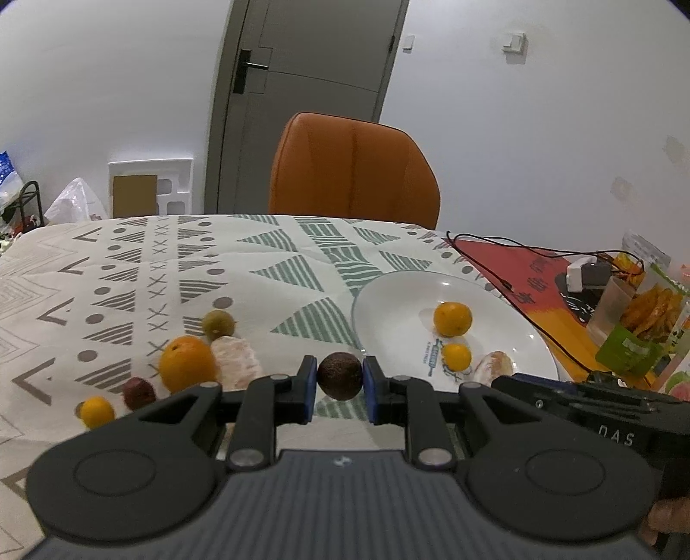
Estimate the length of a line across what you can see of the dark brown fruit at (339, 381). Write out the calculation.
True size ≈ 2.2 cm
Opposite edges: (339, 352), (339, 400)
Size in pixels = 400 − 352 = 48 px
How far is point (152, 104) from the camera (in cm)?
115.0
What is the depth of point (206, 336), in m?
0.249
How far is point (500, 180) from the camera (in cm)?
96.1
